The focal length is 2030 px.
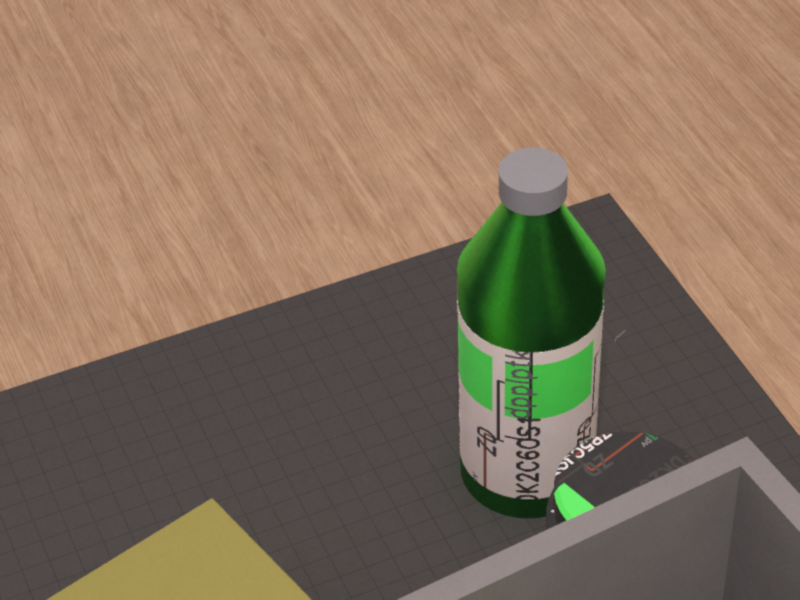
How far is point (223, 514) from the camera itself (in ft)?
3.017

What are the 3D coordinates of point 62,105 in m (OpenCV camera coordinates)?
(-0.447, -0.257, 2.684)

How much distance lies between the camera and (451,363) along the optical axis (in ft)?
3.506

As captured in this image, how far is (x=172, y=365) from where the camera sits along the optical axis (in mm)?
1074

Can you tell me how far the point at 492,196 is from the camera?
253.0cm

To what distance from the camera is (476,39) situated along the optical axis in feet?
9.047

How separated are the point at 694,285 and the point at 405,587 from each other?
1490 mm

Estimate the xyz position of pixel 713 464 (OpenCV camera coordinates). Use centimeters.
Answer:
(11.2, 5.9, 72.6)

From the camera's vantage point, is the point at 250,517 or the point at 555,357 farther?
the point at 250,517

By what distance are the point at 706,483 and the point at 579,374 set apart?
0.703 feet

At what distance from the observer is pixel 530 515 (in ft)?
3.251

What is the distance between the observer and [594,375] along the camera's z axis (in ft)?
3.106

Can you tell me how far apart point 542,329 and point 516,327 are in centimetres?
1.2

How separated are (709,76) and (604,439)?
1.862 metres

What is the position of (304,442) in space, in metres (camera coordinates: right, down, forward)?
(-0.049, 0.073, 1.032)

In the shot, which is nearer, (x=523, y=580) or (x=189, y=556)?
(x=523, y=580)

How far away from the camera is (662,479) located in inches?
28.43

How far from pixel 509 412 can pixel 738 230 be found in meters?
1.579

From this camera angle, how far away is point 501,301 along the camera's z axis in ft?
2.944

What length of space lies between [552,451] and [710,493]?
0.774 ft

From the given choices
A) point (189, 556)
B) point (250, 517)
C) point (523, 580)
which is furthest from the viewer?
point (250, 517)

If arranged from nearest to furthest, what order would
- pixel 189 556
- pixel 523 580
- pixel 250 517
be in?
pixel 523 580, pixel 189 556, pixel 250 517
